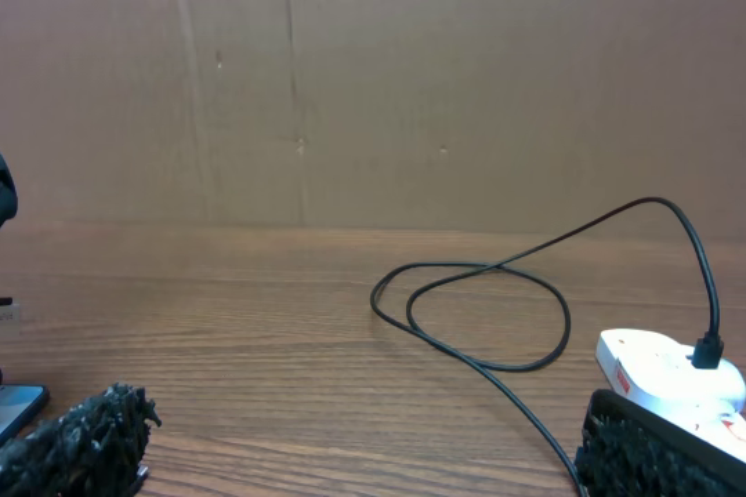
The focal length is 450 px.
Q1. If a text caption were centered exactly between the phone and the black plug, on which side of the caption would the black plug be: right or left? Return JSON.
A1. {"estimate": "right"}

Q2. In a left-right flipped copy of this picture, which side would the black plug be on relative to the phone, left or right? Return JSON.
A2. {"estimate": "left"}

